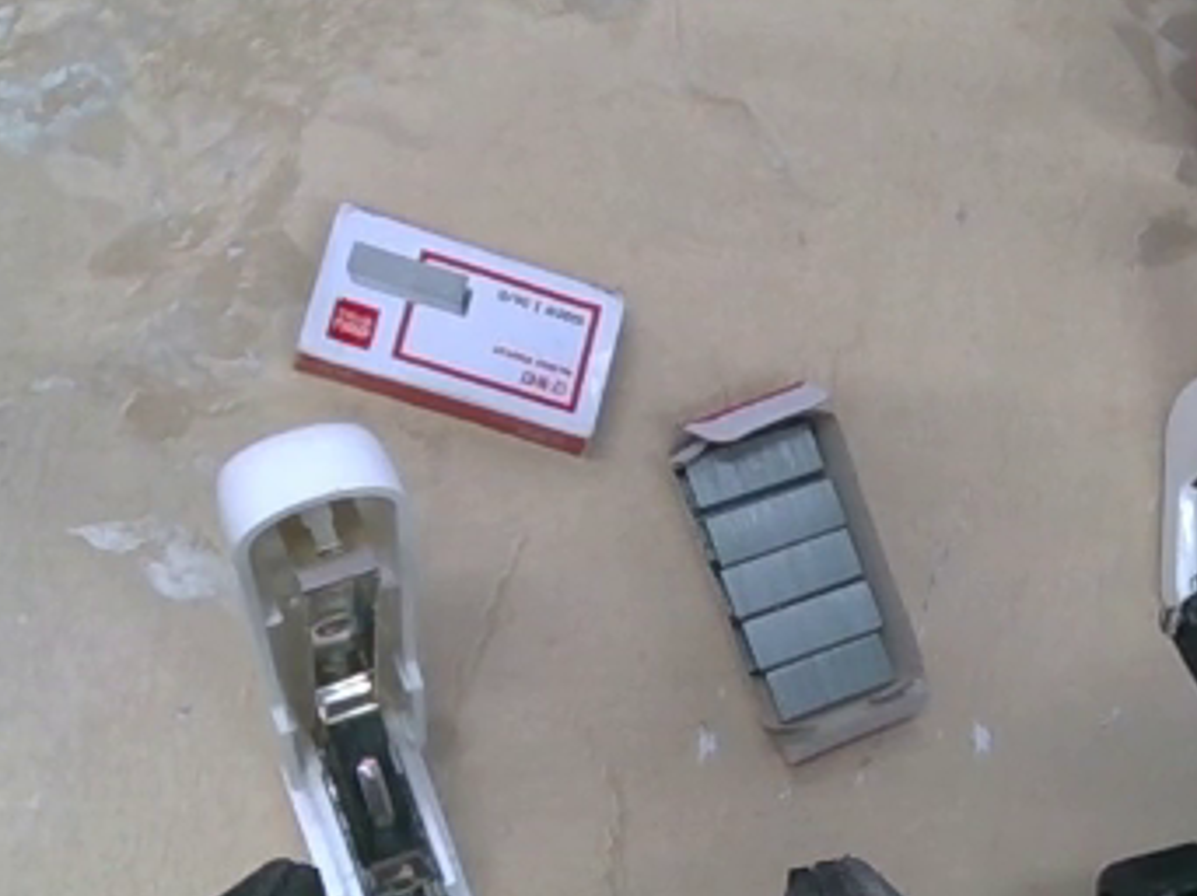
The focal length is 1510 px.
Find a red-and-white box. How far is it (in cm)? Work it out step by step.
Position in the image: (439, 327)
Endpoints: (315, 284), (605, 374)
Apparent span = √((605 − 315)² + (374 − 284)²) = 304 px
True span ≈ 6.8 cm
Depth = focal length × true span ÷ apparent span = 1510 × 6.8 ÷ 304 = 33.8 cm
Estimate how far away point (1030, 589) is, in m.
0.383
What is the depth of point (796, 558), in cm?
36.1
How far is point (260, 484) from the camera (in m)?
0.228
